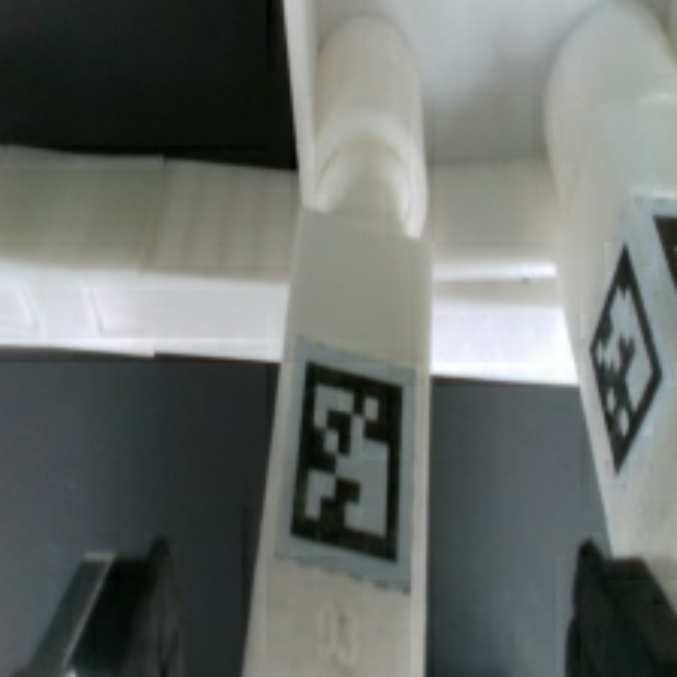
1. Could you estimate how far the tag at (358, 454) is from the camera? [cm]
Looks like 9.4 centimetres.
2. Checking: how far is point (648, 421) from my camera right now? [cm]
Estimated at 9.4 centimetres.
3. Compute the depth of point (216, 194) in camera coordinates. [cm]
It's 15.0 centimetres away.
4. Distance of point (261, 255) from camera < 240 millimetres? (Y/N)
Y.
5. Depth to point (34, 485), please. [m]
Roughly 0.239 metres from the viewpoint.
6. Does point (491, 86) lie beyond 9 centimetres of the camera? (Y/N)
Y.
